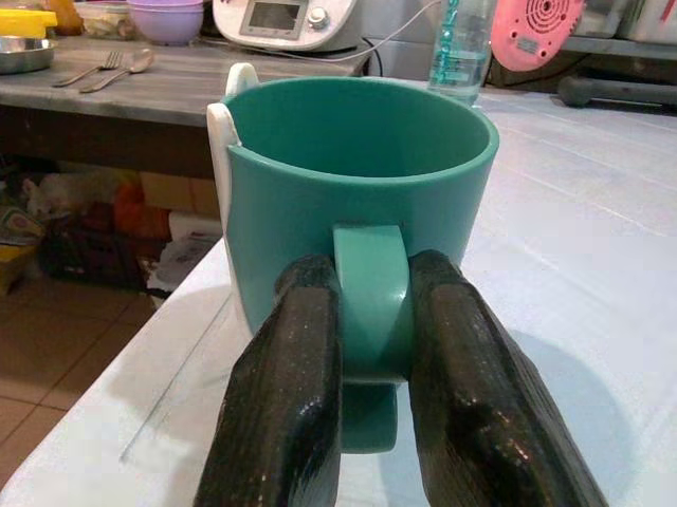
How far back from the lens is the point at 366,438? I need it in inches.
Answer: About 3.7 in.
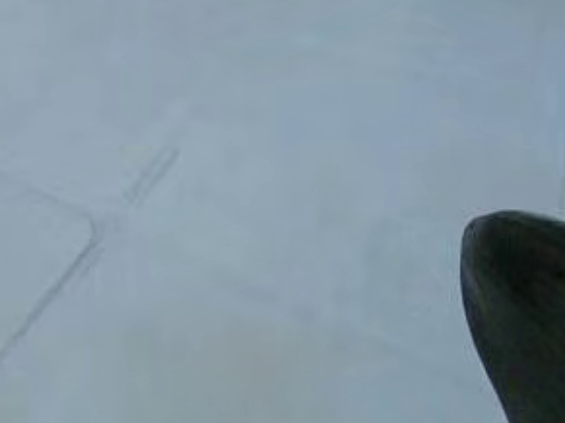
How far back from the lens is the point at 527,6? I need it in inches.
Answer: About 11.5 in.
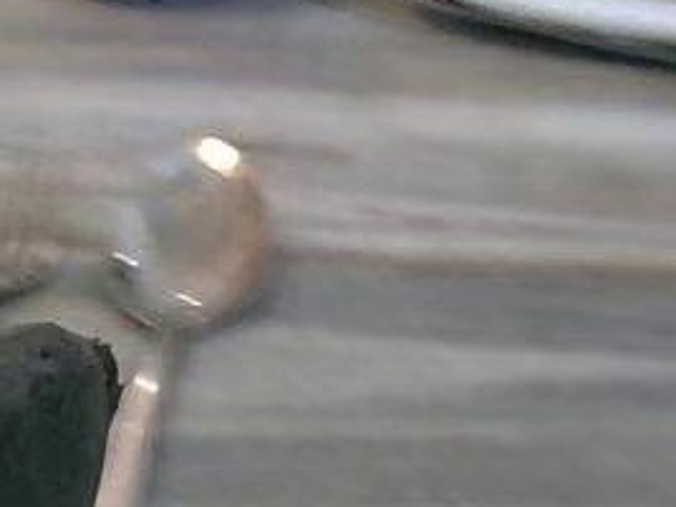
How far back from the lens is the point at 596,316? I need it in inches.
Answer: About 10.7 in.
